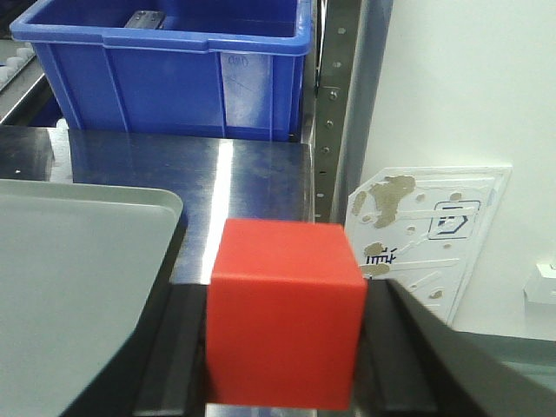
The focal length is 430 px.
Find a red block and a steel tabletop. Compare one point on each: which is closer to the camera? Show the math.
Red block: at (286, 314), depth ≈ 9.1 cm
Steel tabletop: at (218, 174), depth ≈ 51.7 cm
Compare the depths: 9.1 < 51.7
Closer: red block
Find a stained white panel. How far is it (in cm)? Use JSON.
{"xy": [426, 226], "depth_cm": 90.5}
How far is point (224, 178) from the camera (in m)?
0.511
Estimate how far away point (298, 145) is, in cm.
57.3
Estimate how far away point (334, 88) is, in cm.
68.0
